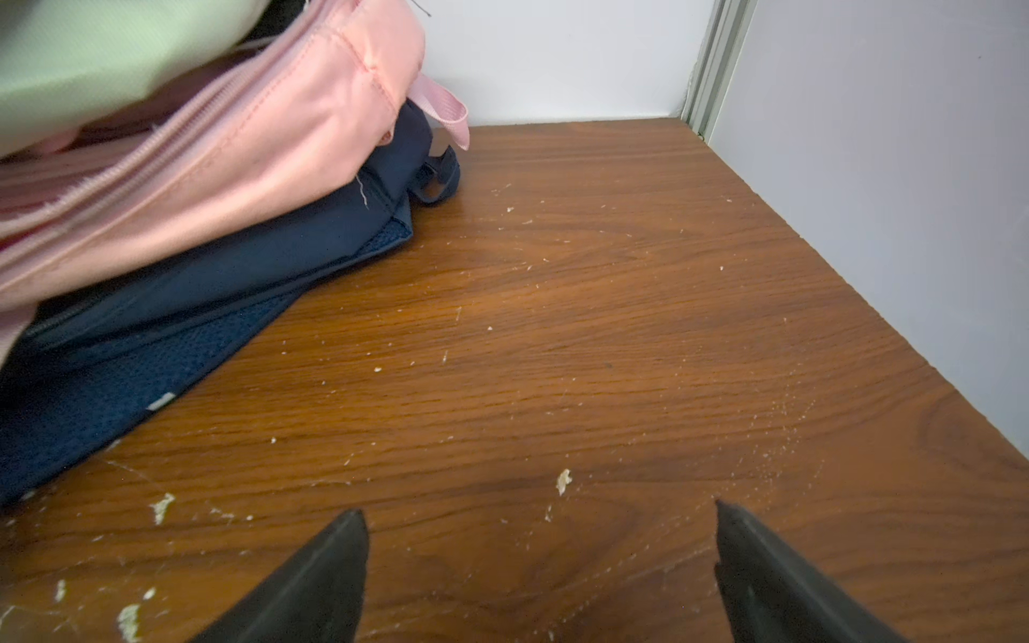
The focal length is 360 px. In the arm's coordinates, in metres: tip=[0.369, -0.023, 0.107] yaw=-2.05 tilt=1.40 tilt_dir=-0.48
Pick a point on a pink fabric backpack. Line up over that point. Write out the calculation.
Pink fabric backpack: at (273, 137)
Where the gripper would land: (513, 633)
Gap right in the picture ≈ -0.129 m
Gap up in the picture ≈ 0.148 m
Picture right, in the arm's axes = (cos(yaw), sin(yaw)) = (cos(-2.05), sin(-2.05)) = (-0.461, -0.887)
Picture up, in the arm's axes = (-sin(yaw), cos(yaw)) = (0.887, -0.461)
Move = gap right * picture right + gap up * picture up = -0.129 * (-0.461, -0.887) + 0.148 * (0.887, -0.461) = (0.191, 0.046) m
Target = tip + move = (0.369, -0.023) + (0.191, 0.046) = (0.560, 0.023) m
Distance to move = sqrt(0.191^2 + 0.046^2) = 0.196 m
Lined up before moving (within 0.02 m)? 0.196 >= 0.02, so no
